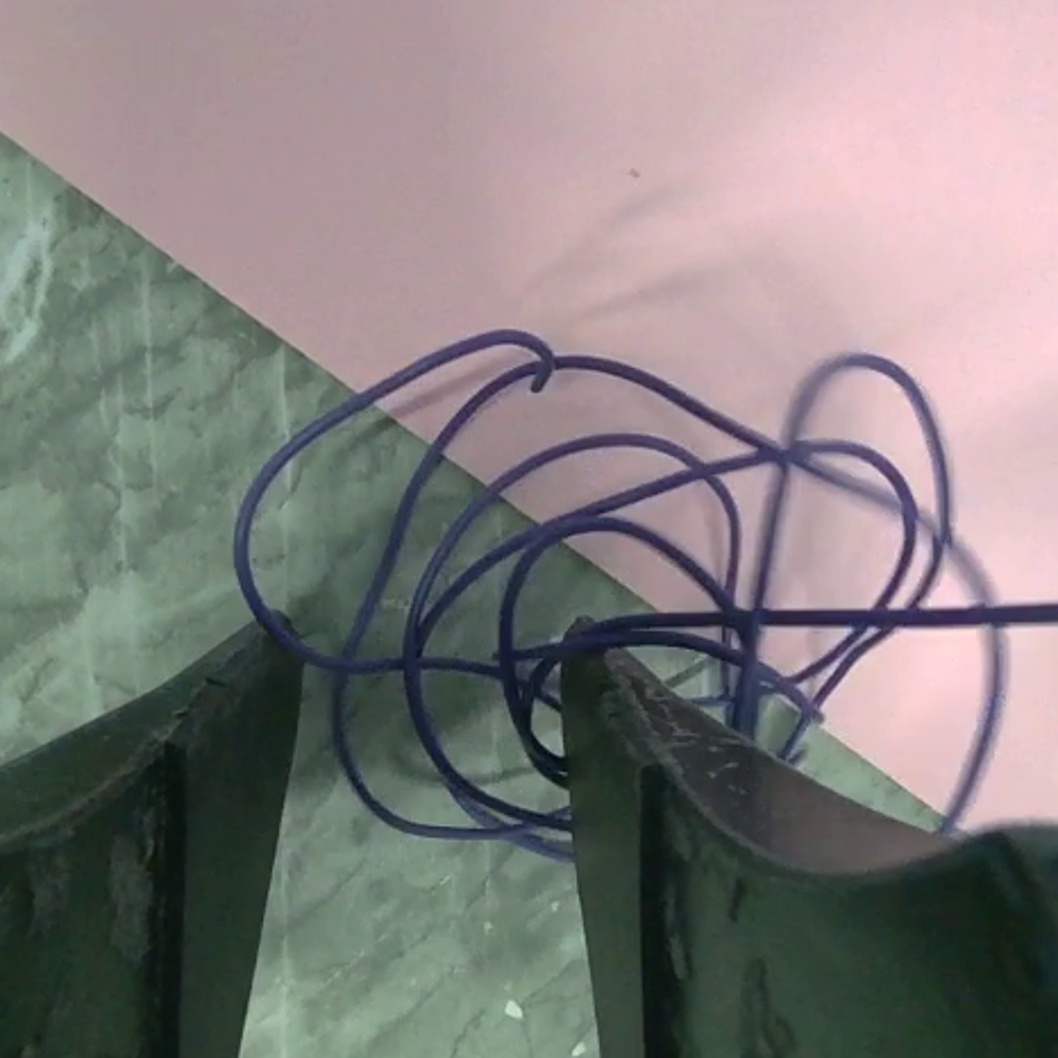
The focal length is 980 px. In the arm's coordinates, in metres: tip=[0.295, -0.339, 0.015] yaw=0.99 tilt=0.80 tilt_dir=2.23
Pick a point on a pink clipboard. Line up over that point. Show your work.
Pink clipboard: at (1045, 182)
Going straight down, the gripper lands at: (409, 619)
Error right in the image ≈ 0.120 m
Error up in the image ≈ 0.076 m
Image right, in the arm's axes = (cos(yaw), sin(yaw)) = (cos(0.99), sin(0.99)) = (0.549, 0.836)
Image up, in the arm's axes = (-sin(yaw), cos(yaw)) = (-0.836, 0.549)
Move = error right × image right + error up × image up = 0.120 × (0.549, 0.836) + 0.076 × (-0.836, 0.549) = (0.002, 0.142) m
Target = tip + move = (0.295, -0.339) + (0.002, 0.142) = (0.297, -0.197) m
Distance to move = √(0.002² + 0.142²) = 0.142 m
Lined up before the move (within 0.02 m)? 0.142 ≥ 0.02, so no
